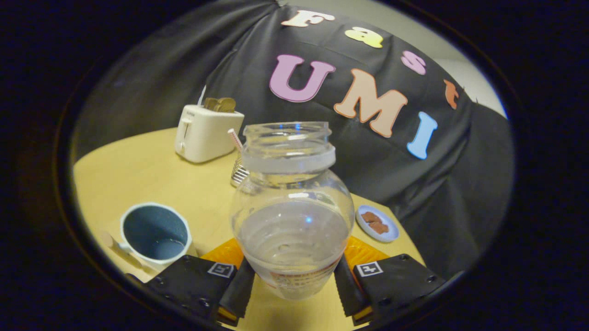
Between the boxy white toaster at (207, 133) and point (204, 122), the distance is 1.4 inches.
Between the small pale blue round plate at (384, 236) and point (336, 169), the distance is 18.0 inches.
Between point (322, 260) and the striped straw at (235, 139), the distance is 11.3 inches.
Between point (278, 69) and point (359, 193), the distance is 33.5 inches.
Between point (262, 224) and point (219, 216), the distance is 9.0 inches.
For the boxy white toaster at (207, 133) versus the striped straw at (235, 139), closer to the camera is the striped straw.
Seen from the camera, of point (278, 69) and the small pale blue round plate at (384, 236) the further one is point (278, 69).
